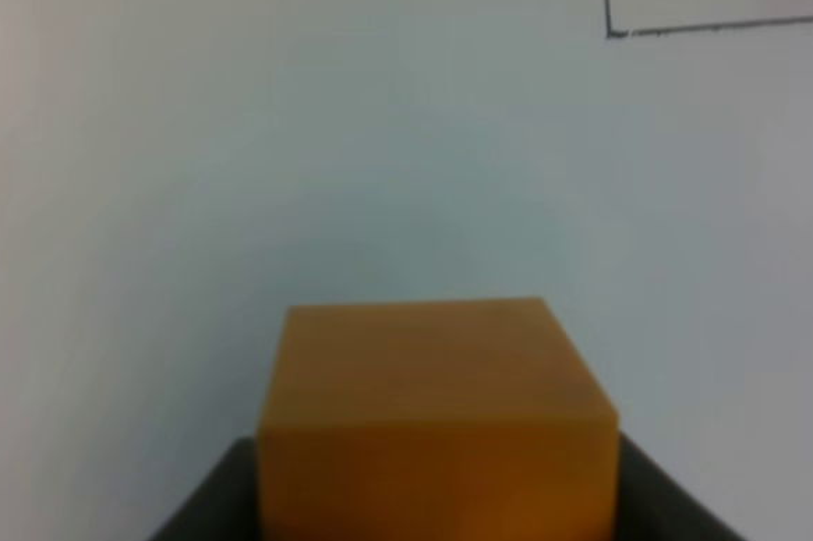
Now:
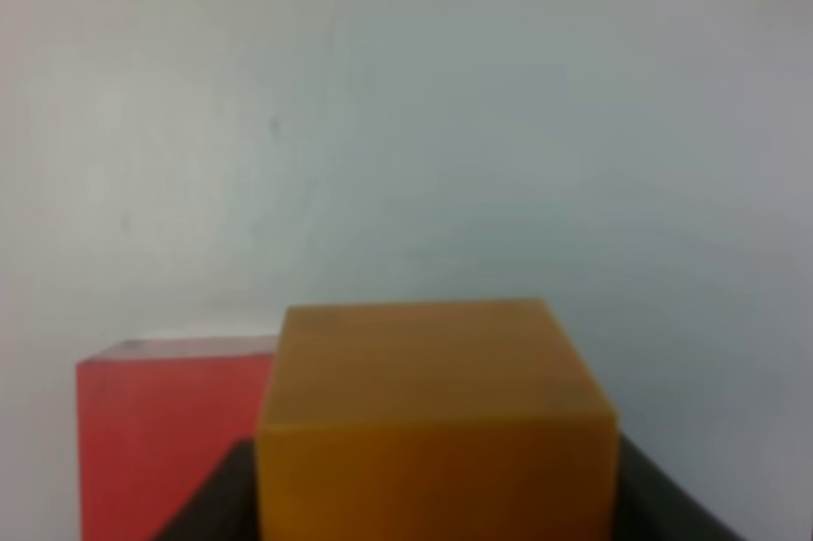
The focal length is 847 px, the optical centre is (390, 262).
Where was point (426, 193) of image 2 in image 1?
out of view
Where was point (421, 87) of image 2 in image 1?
out of view
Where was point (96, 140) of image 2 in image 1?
out of view
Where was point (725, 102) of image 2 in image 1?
out of view
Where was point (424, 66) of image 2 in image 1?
out of view
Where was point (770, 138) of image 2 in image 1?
out of view
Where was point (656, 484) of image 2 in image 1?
on the gripper
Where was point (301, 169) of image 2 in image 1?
out of view
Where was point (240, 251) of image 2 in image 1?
out of view
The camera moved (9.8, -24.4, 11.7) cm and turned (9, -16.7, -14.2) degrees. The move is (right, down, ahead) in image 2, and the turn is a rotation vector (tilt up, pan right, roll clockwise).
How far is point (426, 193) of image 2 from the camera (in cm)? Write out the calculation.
Match in image 1: out of view, so can't triangulate
Estimated depth ≈ 20.7 cm
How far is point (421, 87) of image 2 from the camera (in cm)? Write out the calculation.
Match in image 1: out of view, so can't triangulate
Estimated depth ≈ 20.7 cm
